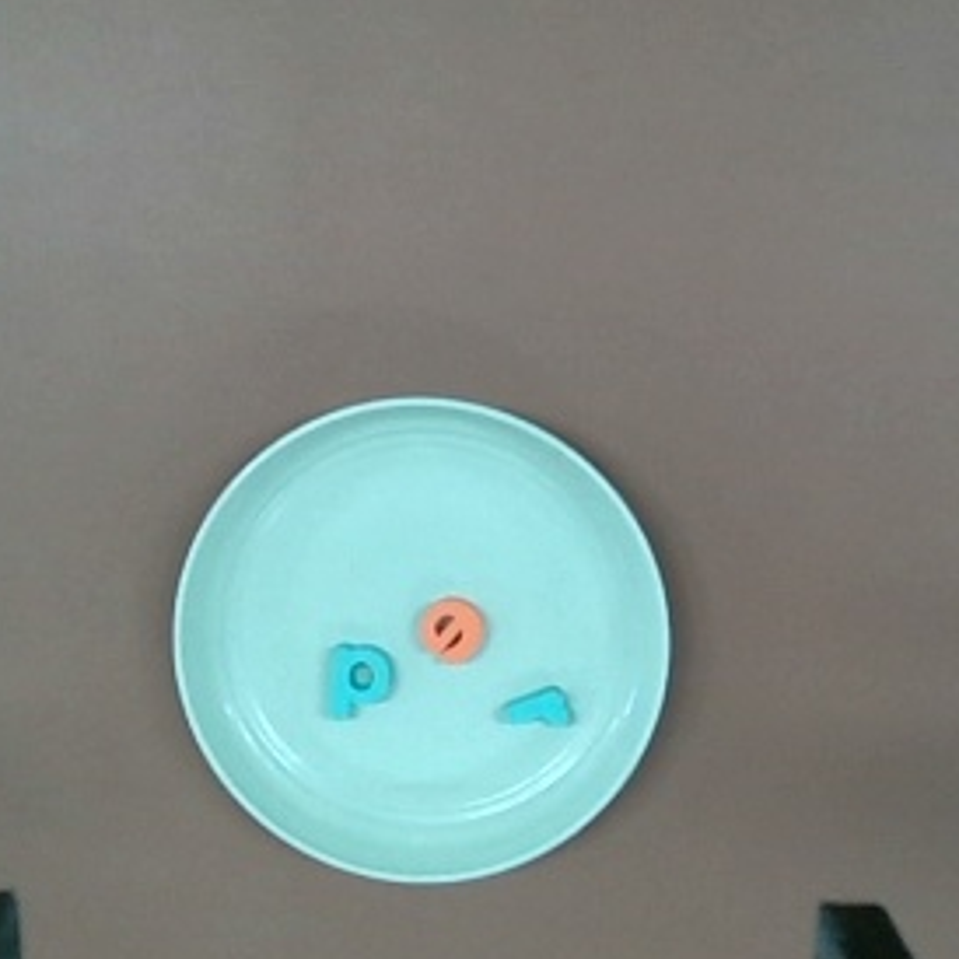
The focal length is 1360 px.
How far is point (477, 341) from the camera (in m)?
0.552
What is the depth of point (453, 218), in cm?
54.8
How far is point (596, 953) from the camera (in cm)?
57.8
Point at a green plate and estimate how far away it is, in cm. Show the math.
Pixel: (390, 505)
Edge pixels: (176, 640), (670, 640)
Apparent span = 670 - 176 = 494 px
Physical span ≈ 19.9 cm
Depth = focal length × physical span / apparent span = 1360 × 19.9 / 494 = 54.8 cm
